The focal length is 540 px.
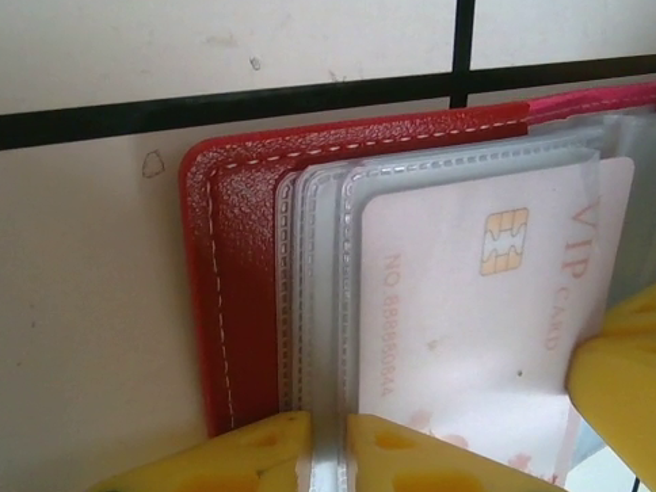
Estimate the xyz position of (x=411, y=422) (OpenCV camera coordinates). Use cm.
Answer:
(1.5, 3.3, 10.0)

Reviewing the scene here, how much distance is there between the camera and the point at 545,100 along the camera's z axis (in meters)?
0.096

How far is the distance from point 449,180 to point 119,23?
2.05 inches

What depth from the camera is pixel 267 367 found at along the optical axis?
0.085m

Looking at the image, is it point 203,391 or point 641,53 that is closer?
point 203,391

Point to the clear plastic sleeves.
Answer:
(319, 254)

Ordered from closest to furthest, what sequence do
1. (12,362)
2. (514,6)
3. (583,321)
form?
1. (12,362)
2. (514,6)
3. (583,321)

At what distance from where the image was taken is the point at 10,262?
0.065m

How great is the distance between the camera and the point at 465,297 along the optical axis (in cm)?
9.4

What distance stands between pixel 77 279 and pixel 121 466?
1.29 inches

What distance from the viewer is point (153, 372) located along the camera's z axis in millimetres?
80

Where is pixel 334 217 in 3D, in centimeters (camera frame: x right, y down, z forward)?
(0.1, -0.4, 7.8)

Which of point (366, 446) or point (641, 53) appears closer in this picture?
point (366, 446)

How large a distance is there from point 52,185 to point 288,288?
0.035 metres

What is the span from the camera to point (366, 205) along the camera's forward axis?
0.079 m

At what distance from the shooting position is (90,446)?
79 mm

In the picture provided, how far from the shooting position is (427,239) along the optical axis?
0.283ft

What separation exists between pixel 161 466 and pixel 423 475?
34 mm
